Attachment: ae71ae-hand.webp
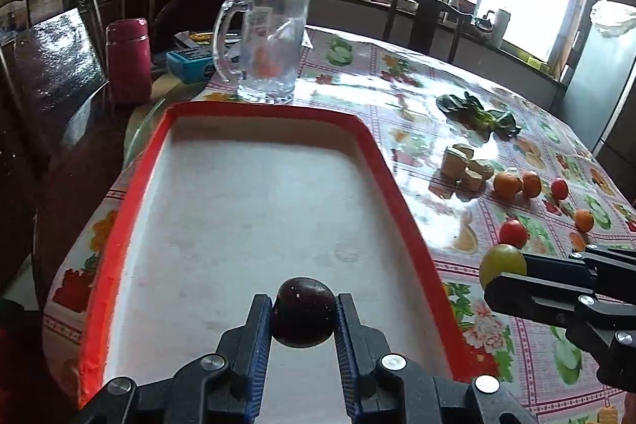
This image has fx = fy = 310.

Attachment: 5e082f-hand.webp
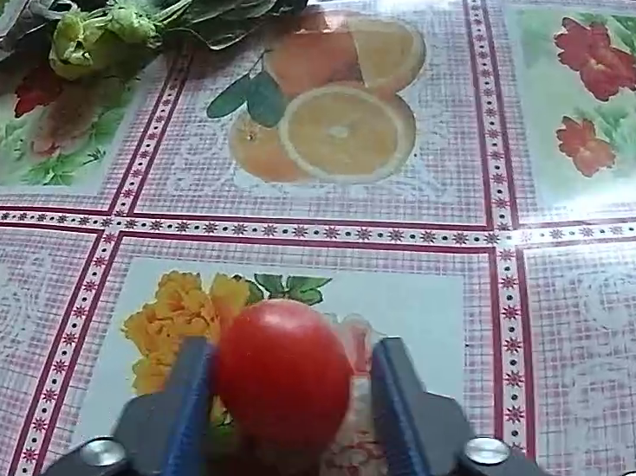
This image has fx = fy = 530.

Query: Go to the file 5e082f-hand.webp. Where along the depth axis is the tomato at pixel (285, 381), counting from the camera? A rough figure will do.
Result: 4 in
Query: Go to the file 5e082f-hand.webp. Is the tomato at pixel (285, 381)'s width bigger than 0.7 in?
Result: yep
